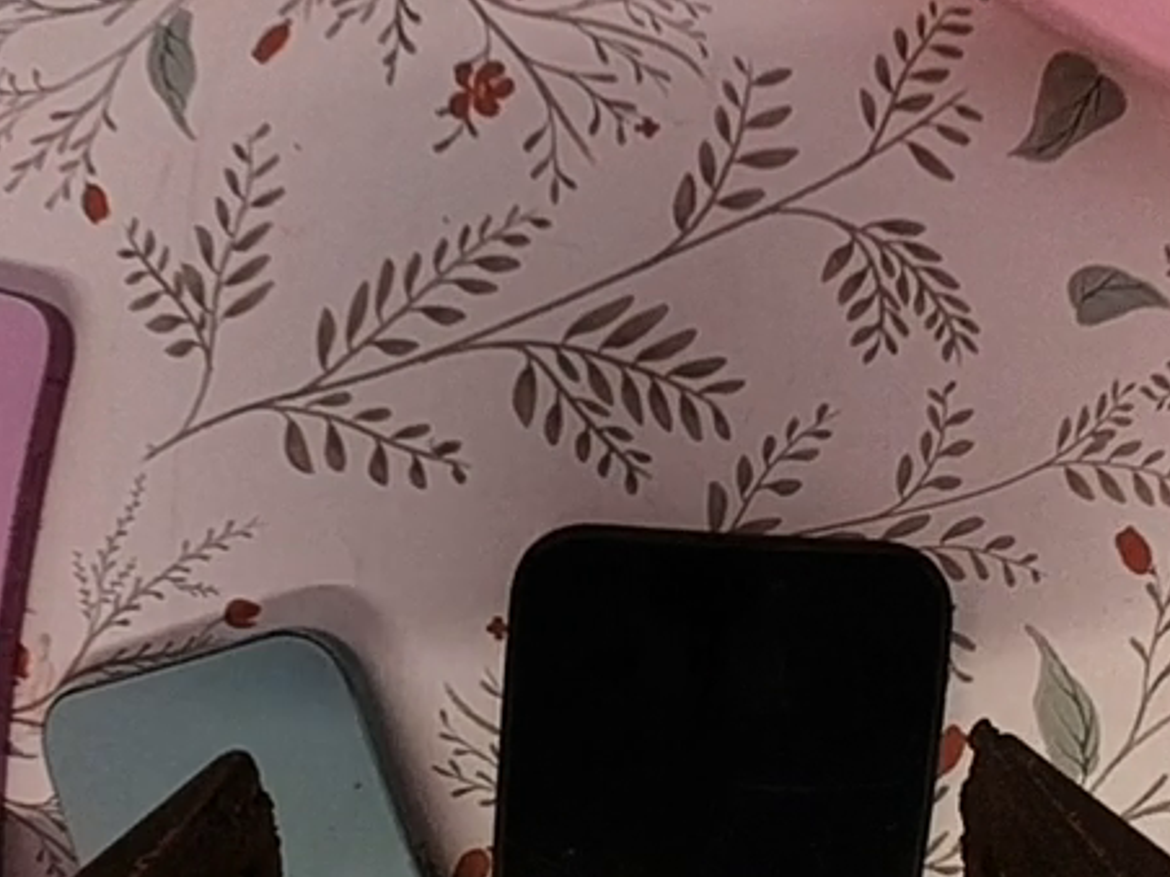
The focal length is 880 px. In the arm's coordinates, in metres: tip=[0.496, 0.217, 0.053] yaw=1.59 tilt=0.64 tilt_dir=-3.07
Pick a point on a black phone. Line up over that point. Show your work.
Black phone: at (720, 733)
Where the gripper would land: (628, 731)
Gap right in the image ≈ 0.014 m
Gap up in the image ≈ -0.001 m
Image right, in the arm's axes = (cos(yaw), sin(yaw)) = (cos(1.59), sin(1.59)) = (-0.019, 1.000)
Image up, in the arm's axes = (-sin(yaw), cos(yaw)) = (-1.000, -0.019)
Move = gap right × image right + gap up × image up = 0.014 × (-0.019, 1.000) + (-0.001) × (-1.000, -0.019) = (0.001, 0.014) m
Goal = tip + move = (0.496, 0.217) + (0.001, 0.014) = (0.497, 0.231) m
Length of the move = √(0.001² + 0.014²) = 0.014 m
Lined up before the move (within 0.02 m)? 0.014 < 0.02, so yes
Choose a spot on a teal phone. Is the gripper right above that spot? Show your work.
Teal phone: at (278, 694)
Where the gripper would land: (628, 731)
Gap right in the image ≈ -0.059 m
Gap up in the image ≈ 0.004 m
Image right, in the arm's axes = (cos(yaw), sin(yaw)) = (cos(1.59), sin(1.59)) = (-0.019, 1.000)
Image up, in the arm's axes = (-sin(yaw), cos(yaw)) = (-1.000, -0.019)
Move = gap right × image right + gap up × image up = -0.059 × (-0.019, 1.000) + 0.004 × (-1.000, -0.019) = (-0.003, -0.059) m
Goal = tip + move = (0.496, 0.217) + (-0.003, -0.059) = (0.493, 0.158) m
Length of the move = √((-0.003)² + (-0.059)²) = 0.059 m
Lined up (within 0.02 m)? 0.059 ≥ 0.02, so no
